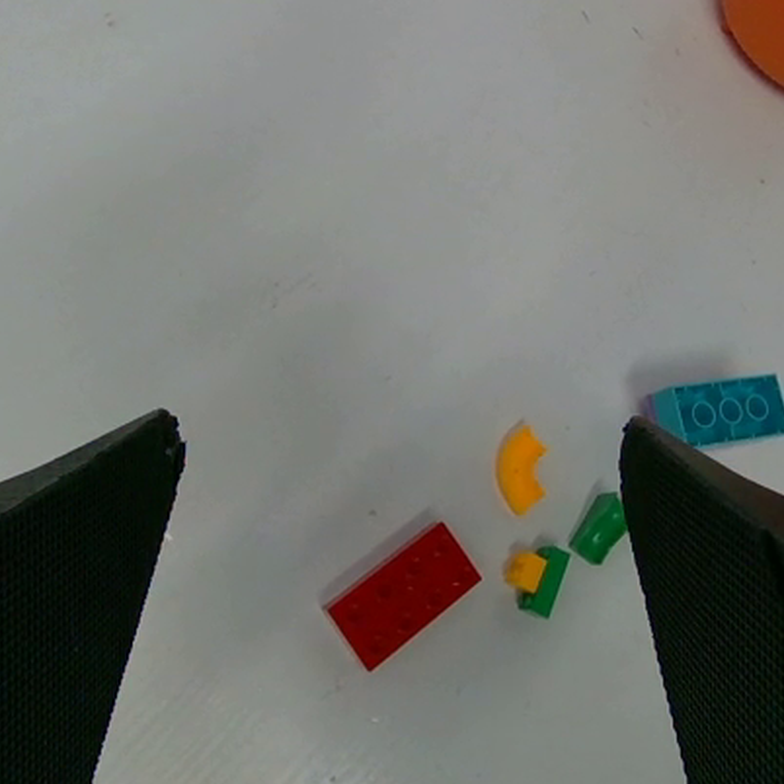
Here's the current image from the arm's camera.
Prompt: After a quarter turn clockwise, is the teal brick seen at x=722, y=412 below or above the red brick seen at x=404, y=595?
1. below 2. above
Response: 1

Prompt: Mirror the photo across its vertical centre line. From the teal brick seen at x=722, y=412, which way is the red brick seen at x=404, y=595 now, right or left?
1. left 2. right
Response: 2

